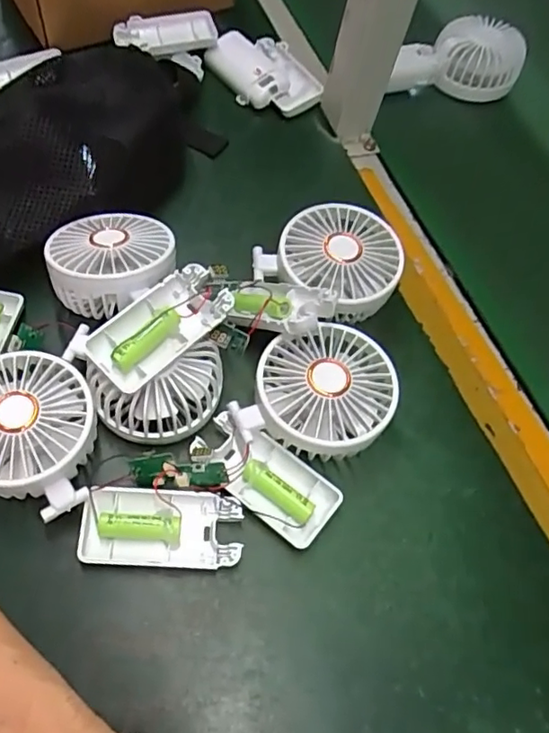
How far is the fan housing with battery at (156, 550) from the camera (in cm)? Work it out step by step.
Endpoints: (78, 537), (243, 545)
Actual span: about 10.0 cm
Span in pixels = sqrt((243 - 78)^2 + (545 - 537)^2) = 165 px
Focal length: about 570 px
Depth = focal length * actual span / span in pixels = 570 * 10.0 / 165 = 34.5 cm
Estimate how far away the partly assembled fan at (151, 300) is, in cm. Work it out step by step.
Endpoints: (62, 226), (182, 354)
Actual span: about 11.8 cm
Span in pixels = sqrt((182 - 62)^2 + (354 - 226)^2) = 175 px
Depth = focal length * actual span / span in pixels = 570 * 11.8 / 175 = 38.4 cm
